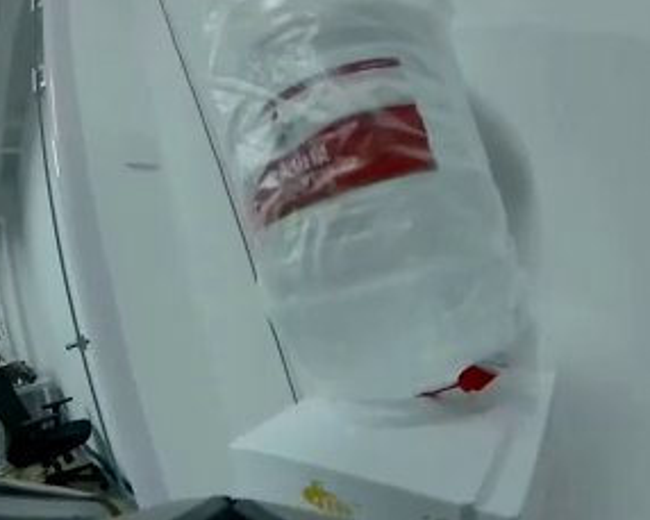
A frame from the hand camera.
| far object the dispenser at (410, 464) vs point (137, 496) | point (137, 496) |
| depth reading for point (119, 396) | 611 mm |
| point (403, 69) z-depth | 276 mm |
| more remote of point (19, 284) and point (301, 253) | point (19, 284) |
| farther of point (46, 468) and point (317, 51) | point (46, 468) |
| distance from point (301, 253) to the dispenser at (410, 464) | 185 mm |
